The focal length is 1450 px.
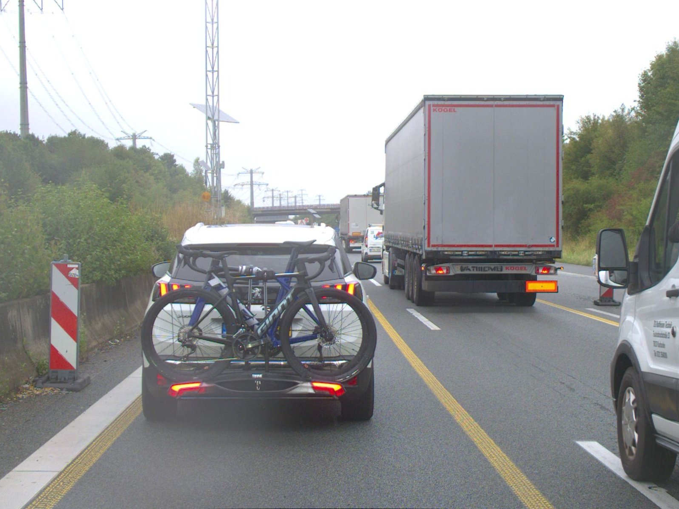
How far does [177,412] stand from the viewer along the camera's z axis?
9.95 metres

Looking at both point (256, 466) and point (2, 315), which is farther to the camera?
point (2, 315)

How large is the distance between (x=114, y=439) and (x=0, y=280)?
363cm

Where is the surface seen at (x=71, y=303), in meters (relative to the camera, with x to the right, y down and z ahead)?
(-2.54, 0.46, 13.77)

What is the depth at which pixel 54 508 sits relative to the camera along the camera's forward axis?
26.1 feet

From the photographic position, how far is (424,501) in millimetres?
8195

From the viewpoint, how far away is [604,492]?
8455 mm

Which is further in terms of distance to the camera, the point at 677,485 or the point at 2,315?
the point at 2,315

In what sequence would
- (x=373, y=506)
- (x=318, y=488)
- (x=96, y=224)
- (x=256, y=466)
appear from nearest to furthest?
1. (x=373, y=506)
2. (x=318, y=488)
3. (x=256, y=466)
4. (x=96, y=224)

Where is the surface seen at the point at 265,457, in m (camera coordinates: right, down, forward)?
(-0.50, 1.36, 9.82)

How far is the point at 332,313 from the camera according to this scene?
10.6 metres

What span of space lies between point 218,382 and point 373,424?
1.49m

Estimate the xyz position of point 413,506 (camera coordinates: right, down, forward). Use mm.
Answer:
(413, 1384, 8053)

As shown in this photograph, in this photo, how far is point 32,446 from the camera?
1017 cm

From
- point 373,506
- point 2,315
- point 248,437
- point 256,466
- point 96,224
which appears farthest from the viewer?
point 96,224

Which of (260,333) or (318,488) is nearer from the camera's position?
(318,488)

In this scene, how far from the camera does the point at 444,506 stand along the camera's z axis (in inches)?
318

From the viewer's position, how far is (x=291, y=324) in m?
10.4

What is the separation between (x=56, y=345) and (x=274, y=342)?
14.1 ft

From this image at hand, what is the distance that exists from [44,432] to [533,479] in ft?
12.6

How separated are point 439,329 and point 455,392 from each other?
8597mm

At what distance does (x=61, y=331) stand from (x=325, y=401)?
4.26 meters

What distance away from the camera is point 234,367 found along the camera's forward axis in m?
9.95
